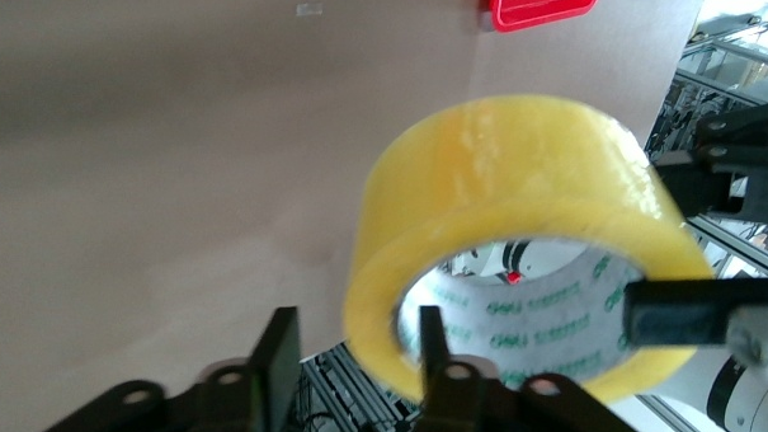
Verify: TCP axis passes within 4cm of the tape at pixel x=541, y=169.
no
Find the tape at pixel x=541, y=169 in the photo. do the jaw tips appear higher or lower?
lower
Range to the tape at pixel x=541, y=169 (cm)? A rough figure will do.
~17cm
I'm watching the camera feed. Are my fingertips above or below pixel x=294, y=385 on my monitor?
above
